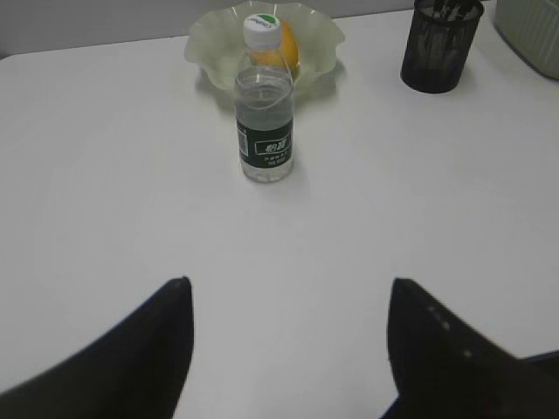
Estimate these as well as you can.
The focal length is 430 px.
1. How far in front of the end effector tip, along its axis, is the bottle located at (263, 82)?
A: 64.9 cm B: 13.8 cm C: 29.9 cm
C
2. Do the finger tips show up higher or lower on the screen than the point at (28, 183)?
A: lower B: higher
A
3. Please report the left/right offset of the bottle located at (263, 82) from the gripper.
Left by 1.9 cm.
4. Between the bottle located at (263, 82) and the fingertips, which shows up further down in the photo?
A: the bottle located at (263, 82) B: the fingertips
B
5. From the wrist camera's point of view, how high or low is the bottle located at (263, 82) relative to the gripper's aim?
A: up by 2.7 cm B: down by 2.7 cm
A
